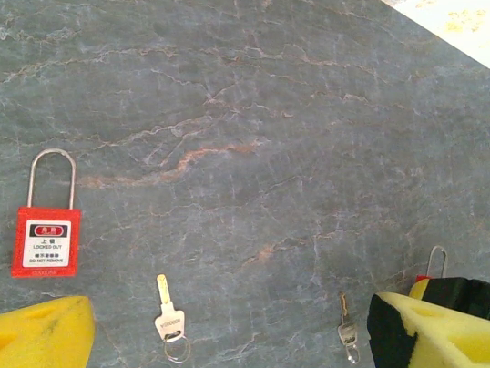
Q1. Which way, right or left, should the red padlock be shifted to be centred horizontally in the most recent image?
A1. Right

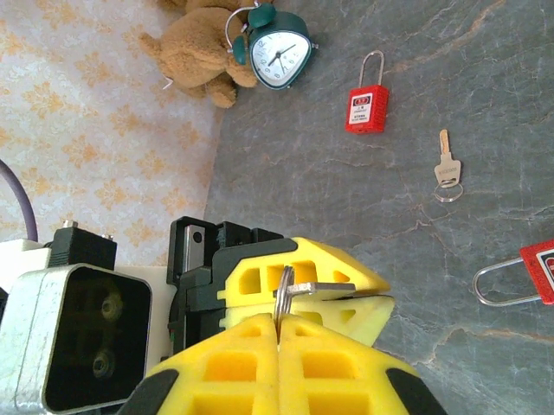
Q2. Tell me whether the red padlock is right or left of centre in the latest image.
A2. Right

